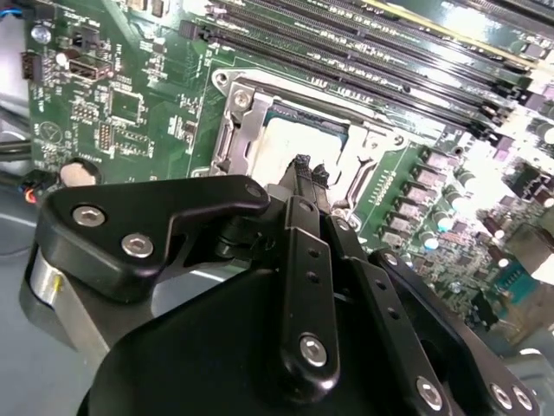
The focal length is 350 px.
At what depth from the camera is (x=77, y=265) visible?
2.68 inches

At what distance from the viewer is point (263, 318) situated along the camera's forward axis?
7.4 cm

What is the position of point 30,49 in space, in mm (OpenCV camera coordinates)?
(-120, -76, 166)

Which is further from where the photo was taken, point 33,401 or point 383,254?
point 33,401

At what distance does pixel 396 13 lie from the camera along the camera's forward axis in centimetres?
14.6

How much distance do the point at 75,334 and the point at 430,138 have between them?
171mm

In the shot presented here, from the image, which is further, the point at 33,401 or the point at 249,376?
the point at 33,401

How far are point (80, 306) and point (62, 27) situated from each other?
0.502ft

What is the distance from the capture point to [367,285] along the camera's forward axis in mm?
89

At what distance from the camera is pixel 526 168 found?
17.8cm

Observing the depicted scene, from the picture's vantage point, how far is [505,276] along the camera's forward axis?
0.699 ft

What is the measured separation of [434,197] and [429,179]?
0.016m

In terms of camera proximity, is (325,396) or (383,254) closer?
(325,396)

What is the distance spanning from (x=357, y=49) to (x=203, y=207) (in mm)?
109

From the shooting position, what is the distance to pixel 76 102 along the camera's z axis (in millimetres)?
179

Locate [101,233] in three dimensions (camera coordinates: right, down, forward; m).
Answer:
(-0.035, 0.006, 0.070)

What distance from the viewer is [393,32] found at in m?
0.150

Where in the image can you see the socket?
(294, 139)
